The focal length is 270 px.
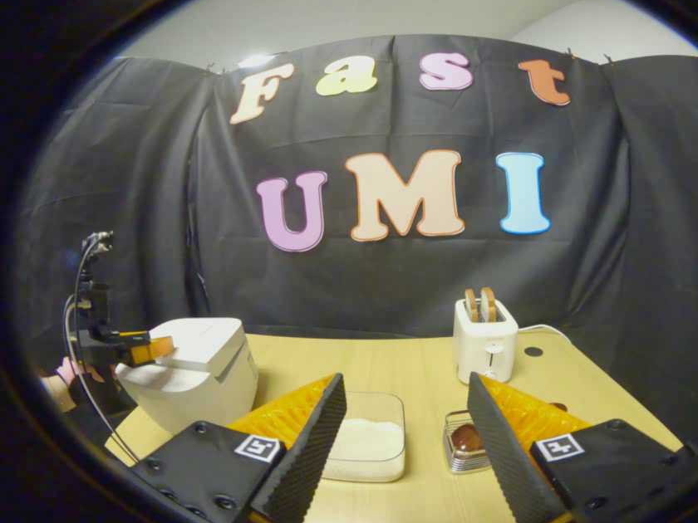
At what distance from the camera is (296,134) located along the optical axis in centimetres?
84.3

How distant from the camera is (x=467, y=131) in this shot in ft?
2.354

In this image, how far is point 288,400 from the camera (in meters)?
0.115

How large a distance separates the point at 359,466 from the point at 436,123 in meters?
0.998

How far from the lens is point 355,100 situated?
770mm

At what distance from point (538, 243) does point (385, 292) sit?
1.732 feet

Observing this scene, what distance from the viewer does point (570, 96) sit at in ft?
1.837

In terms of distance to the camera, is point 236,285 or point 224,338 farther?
point 236,285

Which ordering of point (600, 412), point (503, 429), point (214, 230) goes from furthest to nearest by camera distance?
point (214, 230) > point (600, 412) > point (503, 429)

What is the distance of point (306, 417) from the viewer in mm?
99

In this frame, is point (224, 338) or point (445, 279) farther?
point (445, 279)

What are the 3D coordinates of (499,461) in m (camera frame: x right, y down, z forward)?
(0.054, 0.093, 0.065)

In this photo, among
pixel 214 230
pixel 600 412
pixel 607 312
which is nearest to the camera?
pixel 600 412

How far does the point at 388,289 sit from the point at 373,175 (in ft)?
1.359

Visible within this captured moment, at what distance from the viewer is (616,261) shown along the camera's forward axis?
0.568 meters

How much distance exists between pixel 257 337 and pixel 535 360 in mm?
848

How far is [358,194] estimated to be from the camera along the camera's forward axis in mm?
818

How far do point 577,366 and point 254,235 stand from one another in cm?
110.3

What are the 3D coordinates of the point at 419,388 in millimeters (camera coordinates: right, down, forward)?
(140, 317, 506)

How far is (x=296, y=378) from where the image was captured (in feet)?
1.937

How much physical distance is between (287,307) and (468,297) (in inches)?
25.13

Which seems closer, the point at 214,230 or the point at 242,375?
the point at 242,375

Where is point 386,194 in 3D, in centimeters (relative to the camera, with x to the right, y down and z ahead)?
(11.0, -23.6, 79.6)
